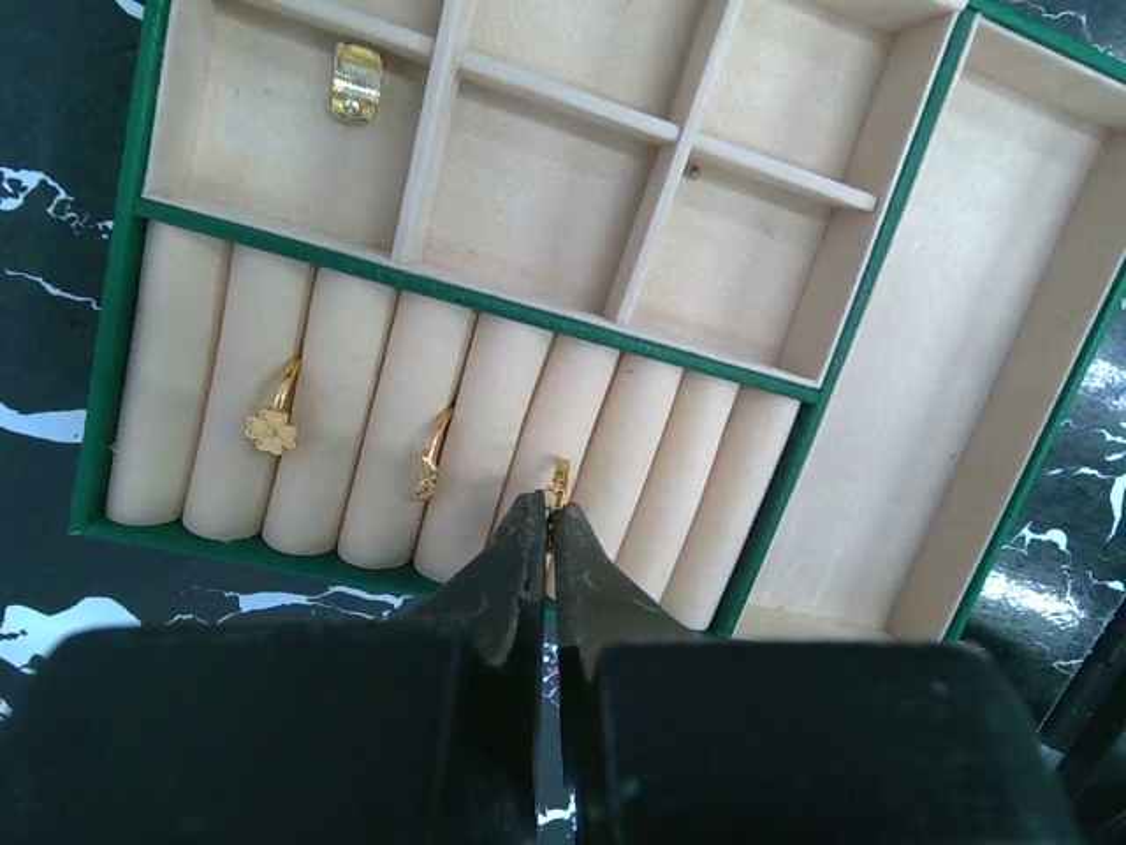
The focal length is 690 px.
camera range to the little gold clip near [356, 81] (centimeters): 13.6
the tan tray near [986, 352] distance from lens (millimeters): 182
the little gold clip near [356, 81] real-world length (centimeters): 1.4
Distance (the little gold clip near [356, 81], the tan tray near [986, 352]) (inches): 6.6
